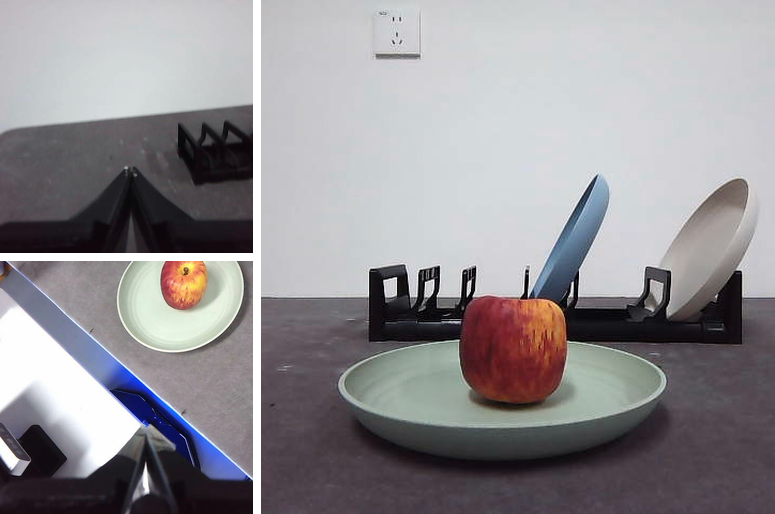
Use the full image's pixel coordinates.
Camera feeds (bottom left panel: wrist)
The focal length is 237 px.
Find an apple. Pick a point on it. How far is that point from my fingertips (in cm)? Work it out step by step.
Where the fingertips would meet: pixel (146, 432), depth ≈ 13.4 cm
Apple: pixel (184, 283), depth ≈ 33.1 cm
Forward = object depth − fingertip depth = 33.1 − 13.4 = 19.7 cm
Right of the fingertips ≈ 5.2 cm
Down from the fingertips ≈ -16.9 cm
Total distance = √(forward² + right² + down²) = √(19.7² + 5.2² + (-16.9)²) = 26.5 cm
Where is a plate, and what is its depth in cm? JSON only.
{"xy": [147, 319], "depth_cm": 40.6}
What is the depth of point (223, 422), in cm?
35.4
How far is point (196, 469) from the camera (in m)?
0.087
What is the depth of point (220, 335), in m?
0.379
